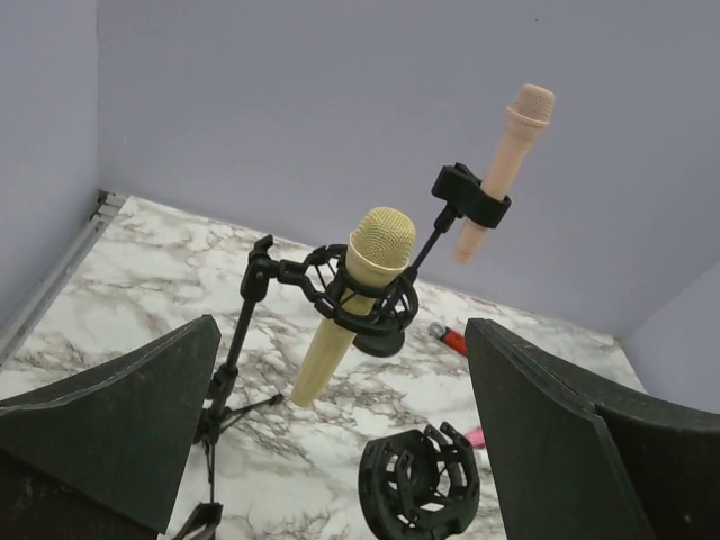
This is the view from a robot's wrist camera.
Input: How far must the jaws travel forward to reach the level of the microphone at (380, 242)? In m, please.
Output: 0.142 m
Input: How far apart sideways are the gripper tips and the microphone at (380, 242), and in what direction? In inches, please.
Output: right by 0.8 in
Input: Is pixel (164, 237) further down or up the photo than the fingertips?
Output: up
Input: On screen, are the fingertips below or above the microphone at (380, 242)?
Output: below
